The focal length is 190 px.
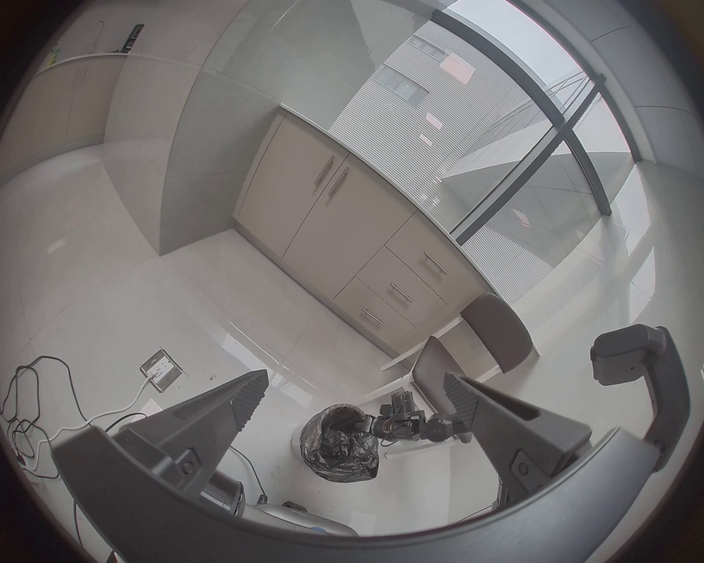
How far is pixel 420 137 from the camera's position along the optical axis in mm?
999

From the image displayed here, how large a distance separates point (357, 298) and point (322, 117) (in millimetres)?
1152

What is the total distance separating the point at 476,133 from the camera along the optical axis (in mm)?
868

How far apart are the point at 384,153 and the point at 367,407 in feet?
5.017

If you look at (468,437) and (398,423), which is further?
(468,437)

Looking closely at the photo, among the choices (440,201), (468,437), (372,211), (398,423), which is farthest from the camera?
(440,201)

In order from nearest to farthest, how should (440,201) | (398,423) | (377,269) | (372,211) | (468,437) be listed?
1. (398,423)
2. (468,437)
3. (372,211)
4. (377,269)
5. (440,201)

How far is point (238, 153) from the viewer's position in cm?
68.4

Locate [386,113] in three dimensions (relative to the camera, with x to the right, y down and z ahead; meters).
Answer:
(0.225, -1.100, 0.979)

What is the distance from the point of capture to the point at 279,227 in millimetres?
955

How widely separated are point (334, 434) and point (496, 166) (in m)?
1.626

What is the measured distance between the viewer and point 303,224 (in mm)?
911

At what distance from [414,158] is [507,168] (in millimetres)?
624

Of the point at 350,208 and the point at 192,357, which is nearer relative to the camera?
the point at 192,357

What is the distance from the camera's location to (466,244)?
1.199 metres

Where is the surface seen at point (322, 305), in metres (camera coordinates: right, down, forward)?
(-0.184, 0.152, 1.177)

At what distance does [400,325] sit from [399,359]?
201mm

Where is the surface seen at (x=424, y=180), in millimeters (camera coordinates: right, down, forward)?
(478, -664, 1111)

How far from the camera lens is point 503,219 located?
1042mm

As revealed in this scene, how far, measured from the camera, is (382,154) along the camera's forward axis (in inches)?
43.67

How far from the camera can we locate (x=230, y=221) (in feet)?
3.323

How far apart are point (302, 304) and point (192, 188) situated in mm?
805
